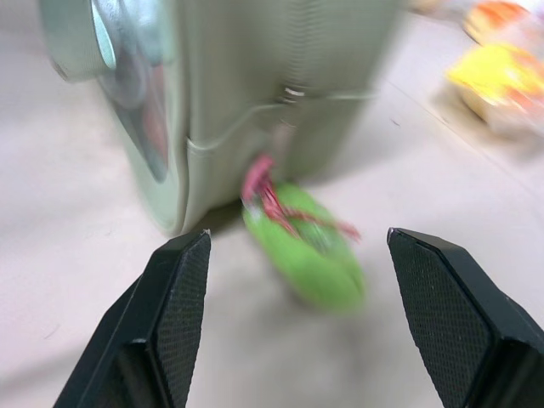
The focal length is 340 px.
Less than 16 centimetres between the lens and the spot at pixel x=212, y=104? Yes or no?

Yes.

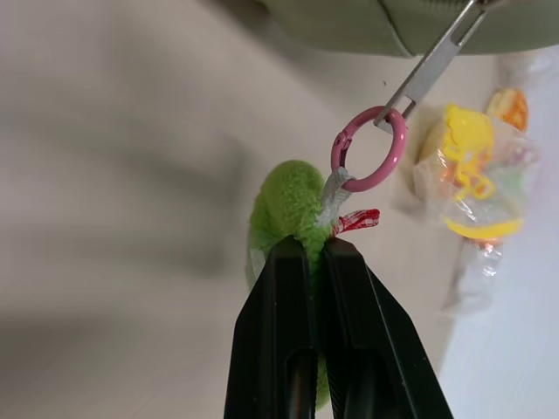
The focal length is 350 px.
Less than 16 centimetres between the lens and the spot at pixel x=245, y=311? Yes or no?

Yes.

